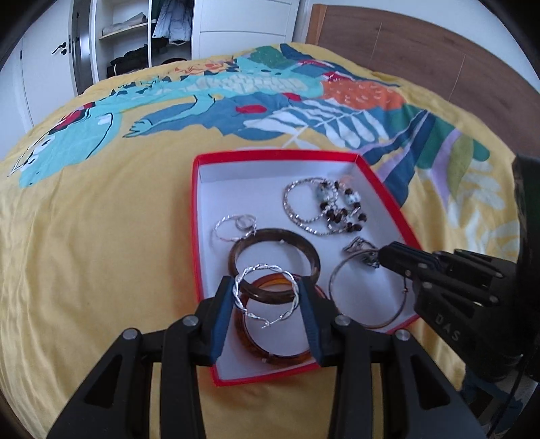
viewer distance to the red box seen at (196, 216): 16 cm
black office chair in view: no
